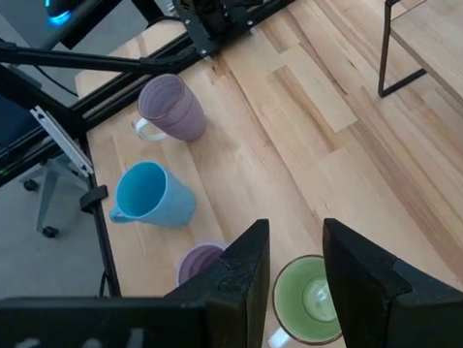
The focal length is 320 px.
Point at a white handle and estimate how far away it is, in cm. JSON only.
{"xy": [161, 136], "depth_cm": 56.2}
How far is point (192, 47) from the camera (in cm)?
65.0
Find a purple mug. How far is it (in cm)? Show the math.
Position in the image: (169, 106)
Endpoints: (139, 108), (201, 106)
Span in the image = sqrt((201 - 139)**2 + (108 - 106)**2) = 62 px
Real span ~ 9.8 cm
Depth = focal length * real span / span in the image = 320 * 9.8 / 62 = 50.6 cm
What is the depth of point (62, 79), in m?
0.743
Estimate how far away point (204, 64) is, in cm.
64.4
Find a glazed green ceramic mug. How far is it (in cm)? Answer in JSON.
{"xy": [303, 305], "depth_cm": 40.8}
